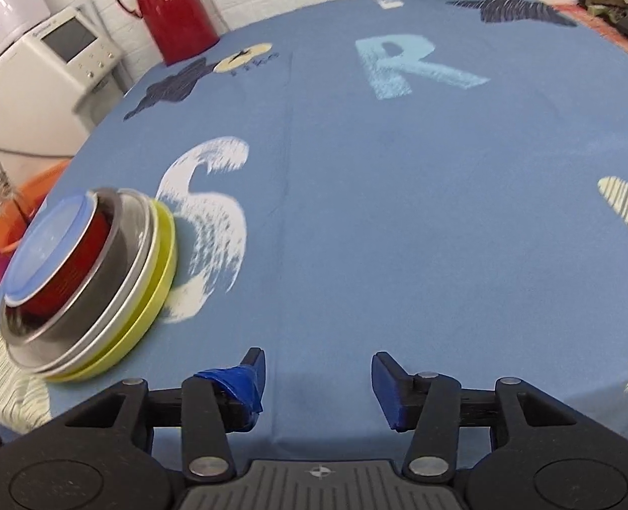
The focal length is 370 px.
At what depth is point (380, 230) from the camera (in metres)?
0.235

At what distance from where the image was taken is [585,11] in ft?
1.907

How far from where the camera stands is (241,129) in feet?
1.250

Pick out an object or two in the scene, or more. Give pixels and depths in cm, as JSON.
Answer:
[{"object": "table", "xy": [423, 189], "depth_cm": 24.7}, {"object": "white appliance", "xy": [36, 84], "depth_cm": 59.7}]

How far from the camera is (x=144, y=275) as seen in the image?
22.9 centimetres

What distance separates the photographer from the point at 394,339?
18.7cm

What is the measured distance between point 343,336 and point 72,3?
104.3cm

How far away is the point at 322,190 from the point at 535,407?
0.225 meters

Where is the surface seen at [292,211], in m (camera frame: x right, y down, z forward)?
(-0.015, -0.032, 0.272)

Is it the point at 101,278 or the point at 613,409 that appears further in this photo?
the point at 101,278

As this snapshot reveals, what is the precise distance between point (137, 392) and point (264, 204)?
21.8 centimetres

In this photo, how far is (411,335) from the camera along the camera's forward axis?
18.6cm

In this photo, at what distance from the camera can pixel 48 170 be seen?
0.771 m

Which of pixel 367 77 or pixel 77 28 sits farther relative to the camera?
pixel 77 28

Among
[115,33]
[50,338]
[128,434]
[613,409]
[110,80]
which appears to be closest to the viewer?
[128,434]

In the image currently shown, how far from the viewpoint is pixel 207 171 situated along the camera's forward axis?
0.348 meters

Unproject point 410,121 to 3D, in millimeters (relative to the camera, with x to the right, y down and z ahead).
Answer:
(82, -115, 301)

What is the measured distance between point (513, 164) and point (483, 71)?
0.532 ft
